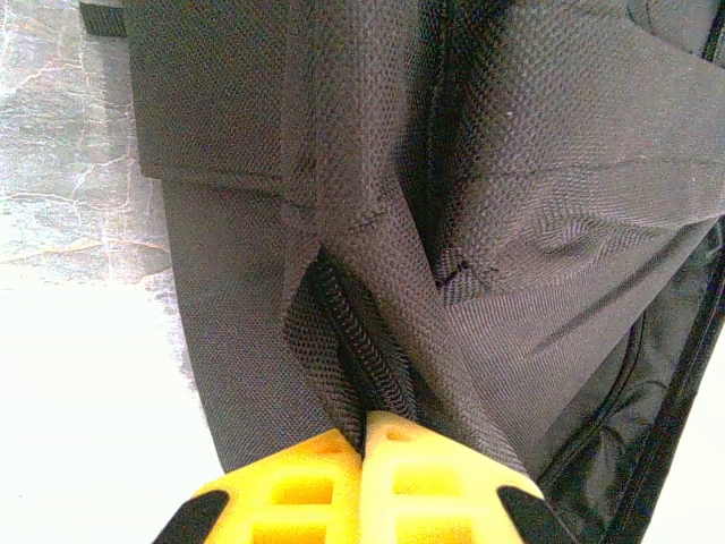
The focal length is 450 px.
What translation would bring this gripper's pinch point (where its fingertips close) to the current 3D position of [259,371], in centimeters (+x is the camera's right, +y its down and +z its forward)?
(-3.1, -0.5, 4.2)

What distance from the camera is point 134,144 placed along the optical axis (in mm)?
157

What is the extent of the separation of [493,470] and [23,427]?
0.17 meters

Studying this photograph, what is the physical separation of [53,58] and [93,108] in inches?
0.66

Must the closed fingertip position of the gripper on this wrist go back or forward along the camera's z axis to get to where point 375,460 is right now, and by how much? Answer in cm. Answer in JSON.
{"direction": "back", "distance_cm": 2.2}

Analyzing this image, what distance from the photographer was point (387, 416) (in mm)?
88

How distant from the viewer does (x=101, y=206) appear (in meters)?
0.16

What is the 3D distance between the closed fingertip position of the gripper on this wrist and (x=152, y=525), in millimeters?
161

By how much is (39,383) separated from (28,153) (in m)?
0.08

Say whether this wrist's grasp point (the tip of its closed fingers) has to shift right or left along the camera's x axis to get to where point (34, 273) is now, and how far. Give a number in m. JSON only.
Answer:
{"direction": "left", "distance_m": 0.111}

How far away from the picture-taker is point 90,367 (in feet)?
0.55

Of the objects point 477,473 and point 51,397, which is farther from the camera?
point 51,397

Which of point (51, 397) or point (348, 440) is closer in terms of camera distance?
point (348, 440)

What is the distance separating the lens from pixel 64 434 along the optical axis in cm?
16.8

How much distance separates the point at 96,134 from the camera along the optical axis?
150 millimetres

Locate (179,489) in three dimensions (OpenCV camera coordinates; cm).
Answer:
(-8.1, 9.8, 20.1)

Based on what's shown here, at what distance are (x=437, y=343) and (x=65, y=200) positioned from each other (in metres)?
0.14

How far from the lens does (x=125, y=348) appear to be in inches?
6.78

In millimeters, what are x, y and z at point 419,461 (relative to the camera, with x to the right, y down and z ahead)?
(10, 30, 71)

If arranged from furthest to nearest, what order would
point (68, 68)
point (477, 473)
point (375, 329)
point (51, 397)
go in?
1. point (51, 397)
2. point (68, 68)
3. point (375, 329)
4. point (477, 473)

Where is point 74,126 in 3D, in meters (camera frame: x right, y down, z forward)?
(-0.094, -0.048, 0.146)

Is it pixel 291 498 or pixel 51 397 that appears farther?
pixel 51 397

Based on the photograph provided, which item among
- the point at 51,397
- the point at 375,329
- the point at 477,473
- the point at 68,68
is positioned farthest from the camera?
the point at 51,397

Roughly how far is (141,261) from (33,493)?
97 millimetres

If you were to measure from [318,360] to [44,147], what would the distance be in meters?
0.12

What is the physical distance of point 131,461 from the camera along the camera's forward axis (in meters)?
0.18

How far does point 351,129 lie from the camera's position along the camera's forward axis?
69mm
